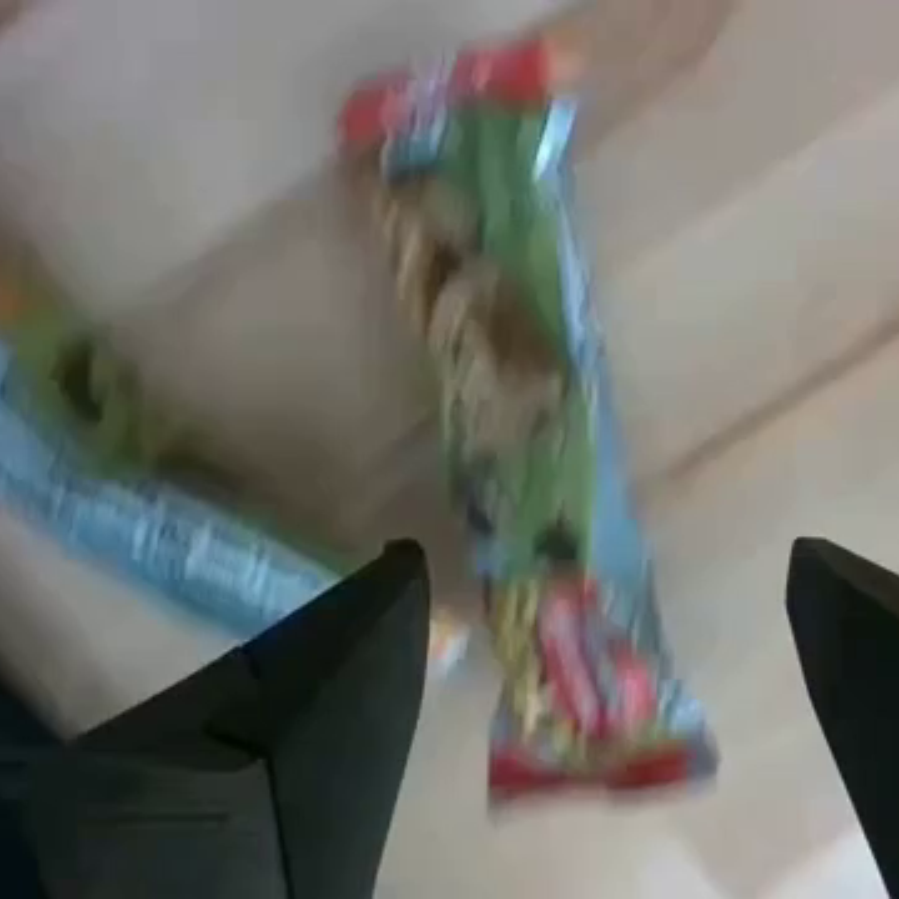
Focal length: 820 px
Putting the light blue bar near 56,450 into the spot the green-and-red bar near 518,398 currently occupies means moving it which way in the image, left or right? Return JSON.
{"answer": "right"}
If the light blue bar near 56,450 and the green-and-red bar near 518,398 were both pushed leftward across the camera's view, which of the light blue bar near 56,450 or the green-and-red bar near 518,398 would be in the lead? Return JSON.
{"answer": "the light blue bar"}
